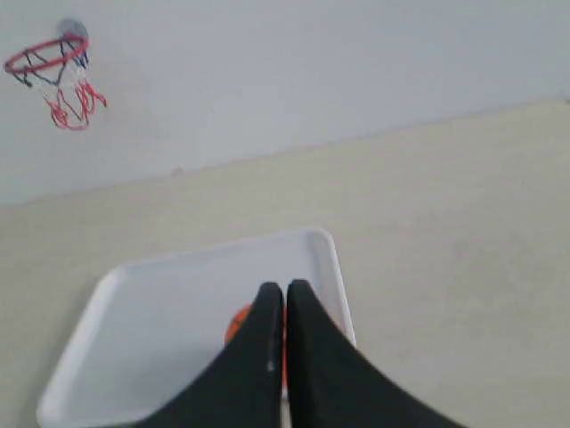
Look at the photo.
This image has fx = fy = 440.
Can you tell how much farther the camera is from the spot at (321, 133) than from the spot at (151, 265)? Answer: I'd say 171 millimeters.
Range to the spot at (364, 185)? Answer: That's 554 millimeters.
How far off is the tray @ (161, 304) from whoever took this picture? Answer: It's 435 millimeters away.
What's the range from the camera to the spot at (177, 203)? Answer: Roughly 615 millimeters from the viewpoint.
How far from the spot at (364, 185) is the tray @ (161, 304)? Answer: Approximately 280 millimeters.
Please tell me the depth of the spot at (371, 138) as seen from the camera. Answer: That's 675 millimeters.
